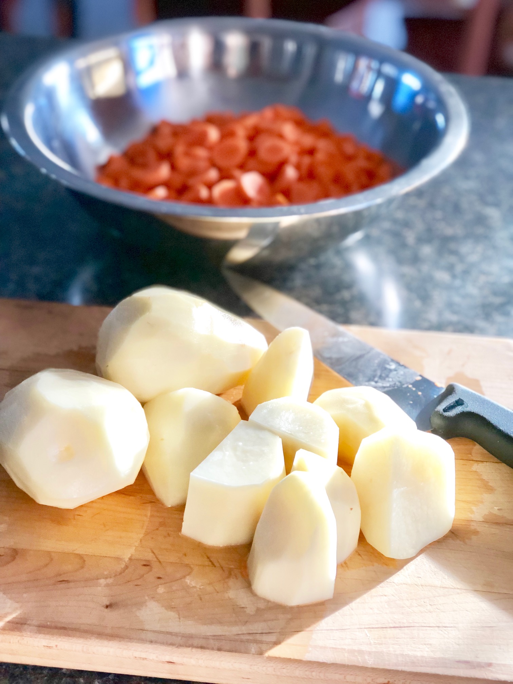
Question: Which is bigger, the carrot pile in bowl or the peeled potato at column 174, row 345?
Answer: carrot pile in bowl

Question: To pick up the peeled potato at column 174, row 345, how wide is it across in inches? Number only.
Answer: 2

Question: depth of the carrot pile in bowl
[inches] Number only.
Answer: 28

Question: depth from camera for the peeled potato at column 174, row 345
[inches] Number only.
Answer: 21

